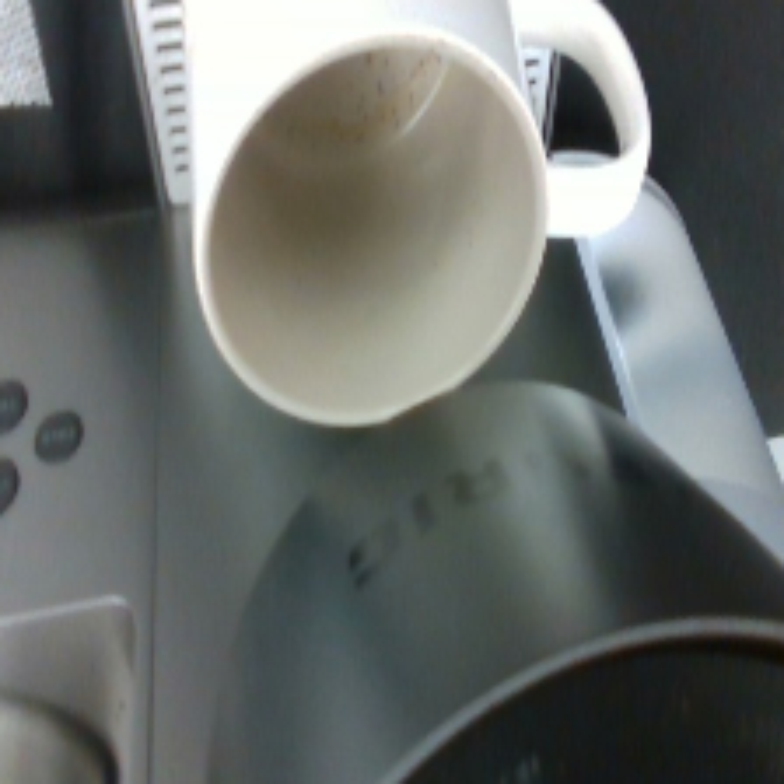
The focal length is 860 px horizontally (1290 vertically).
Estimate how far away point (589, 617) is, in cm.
9.5
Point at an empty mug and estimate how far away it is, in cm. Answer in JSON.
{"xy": [376, 211], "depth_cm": 29.6}
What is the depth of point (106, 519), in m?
0.26
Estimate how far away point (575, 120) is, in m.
0.35
